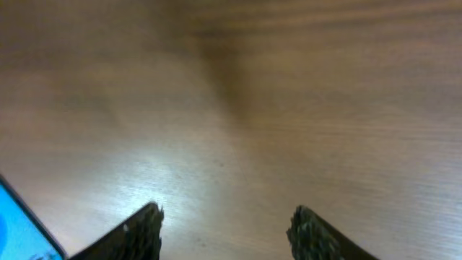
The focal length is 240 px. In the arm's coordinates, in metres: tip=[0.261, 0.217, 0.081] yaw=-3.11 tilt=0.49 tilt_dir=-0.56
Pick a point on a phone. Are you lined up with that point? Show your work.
Phone: at (27, 242)
Where the gripper would land: (278, 157)
Offset right in the picture: about -0.127 m
Offset up in the picture: about -0.041 m
Picture right, in the arm's axes = (cos(yaw), sin(yaw)) = (cos(-3.11), sin(-3.11)) = (-1.000, -0.032)
Picture up, in the arm's axes = (-sin(yaw), cos(yaw)) = (0.032, -1.000)
Move = offset right * picture right + offset up * picture up = -0.127 * (-1.000, -0.032) + (-0.041) * (0.032, -1.000) = (0.126, 0.045) m
Goal = tip + move = (0.261, 0.217) + (0.126, 0.045) = (0.387, 0.262) m
Length of the move = sqrt(0.126^2 + 0.045^2) = 0.134 m
Lined up (within 0.02 m)? 0.134 >= 0.02, so no
